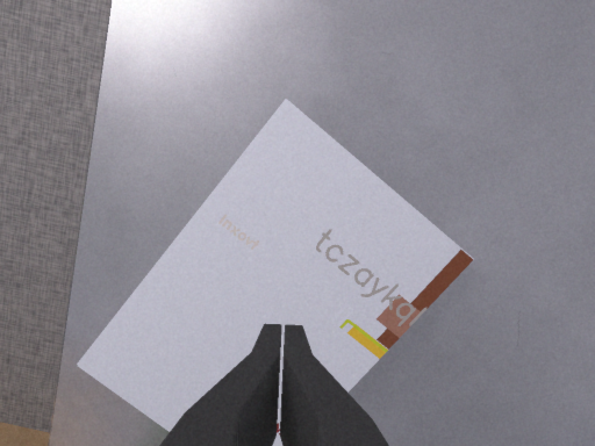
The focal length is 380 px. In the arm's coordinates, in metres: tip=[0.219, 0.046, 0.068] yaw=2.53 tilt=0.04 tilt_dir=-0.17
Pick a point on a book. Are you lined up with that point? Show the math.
Book: pixel (277, 266)
Spot straight below the gripper: (292, 261)
Gap right in the picture ≈ -0.009 m
Gap up in the picture ≈ -0.003 m
Picture right, in the arm's axes = (cos(yaw), sin(yaw)) = (cos(2.53), sin(2.53)) = (-0.819, 0.574)
Picture up, in the arm's axes = (-sin(yaw), cos(yaw)) = (-0.574, -0.819)
Move = gap right × picture right + gap up × picture up = -0.009 × (-0.819, 0.574) + (-0.003) × (-0.574, -0.819) = (0.009, -0.003) m
Goal = tip + move = (0.219, 0.046) + (0.009, -0.003) = (0.228, 0.043) m
Distance to move = √(0.009² + (-0.003)²) = 0.009 m
Lined up (within 0.02 m)? 0.009 < 0.02, so yes
